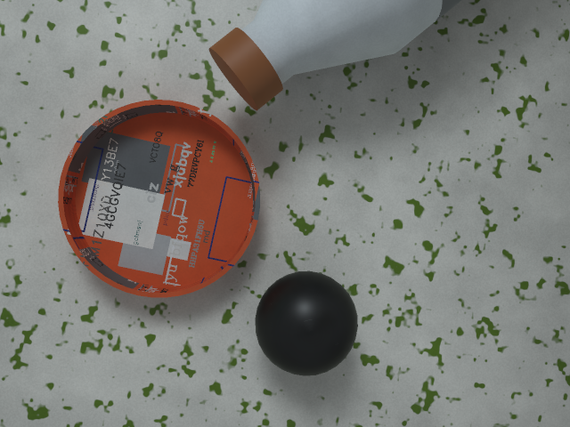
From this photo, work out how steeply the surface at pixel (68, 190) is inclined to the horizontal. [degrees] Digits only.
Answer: 86
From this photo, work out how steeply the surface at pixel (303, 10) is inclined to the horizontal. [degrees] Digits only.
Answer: 26
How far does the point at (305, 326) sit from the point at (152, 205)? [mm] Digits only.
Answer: 87
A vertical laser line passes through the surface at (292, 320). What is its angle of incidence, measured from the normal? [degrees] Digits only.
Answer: 23
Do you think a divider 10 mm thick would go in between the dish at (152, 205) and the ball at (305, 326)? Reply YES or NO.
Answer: YES
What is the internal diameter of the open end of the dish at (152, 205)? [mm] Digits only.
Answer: 78
